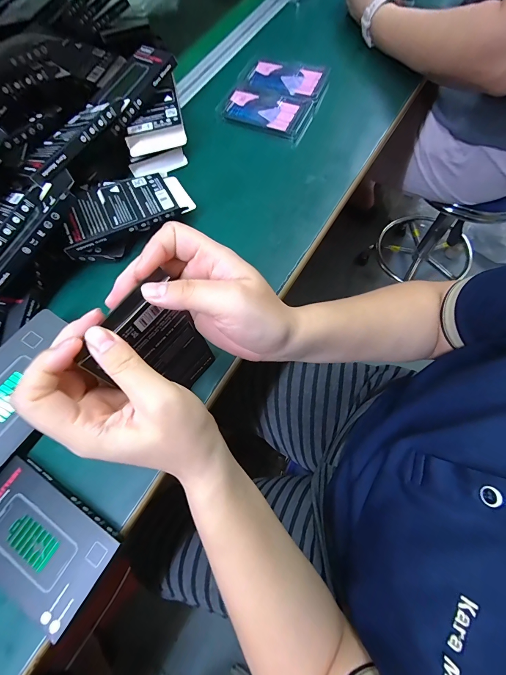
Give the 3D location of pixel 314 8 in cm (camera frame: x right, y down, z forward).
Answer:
(11.4, -60.9, 55.2)

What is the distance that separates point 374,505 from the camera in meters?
0.26

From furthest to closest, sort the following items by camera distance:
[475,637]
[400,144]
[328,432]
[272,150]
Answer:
[400,144] > [328,432] > [272,150] > [475,637]

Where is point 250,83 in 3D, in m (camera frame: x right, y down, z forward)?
(-0.004, -0.391, 0.458)

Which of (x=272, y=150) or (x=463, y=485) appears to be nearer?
(x=463, y=485)

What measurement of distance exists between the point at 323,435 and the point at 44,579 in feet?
1.19

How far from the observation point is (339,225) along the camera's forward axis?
1.12 metres

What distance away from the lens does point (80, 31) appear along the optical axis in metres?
0.45

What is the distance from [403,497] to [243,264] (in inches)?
8.58

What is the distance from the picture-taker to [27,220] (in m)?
0.31

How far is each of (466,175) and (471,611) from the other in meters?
0.70

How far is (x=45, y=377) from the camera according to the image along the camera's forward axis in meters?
0.16

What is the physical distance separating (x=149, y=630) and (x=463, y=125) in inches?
53.15

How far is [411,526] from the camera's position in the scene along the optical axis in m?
0.22

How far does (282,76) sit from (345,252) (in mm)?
732

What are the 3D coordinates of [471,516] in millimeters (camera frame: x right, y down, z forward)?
(141, 116, 193)

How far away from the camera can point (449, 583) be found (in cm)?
18.7

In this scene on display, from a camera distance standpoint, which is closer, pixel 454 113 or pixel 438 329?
pixel 438 329

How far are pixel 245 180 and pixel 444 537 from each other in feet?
1.40

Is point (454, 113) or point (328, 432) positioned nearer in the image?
point (328, 432)

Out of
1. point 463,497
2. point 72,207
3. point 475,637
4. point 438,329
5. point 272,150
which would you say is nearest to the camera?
point 475,637

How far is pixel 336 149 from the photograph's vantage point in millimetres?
420

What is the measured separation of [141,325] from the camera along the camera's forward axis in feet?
0.66
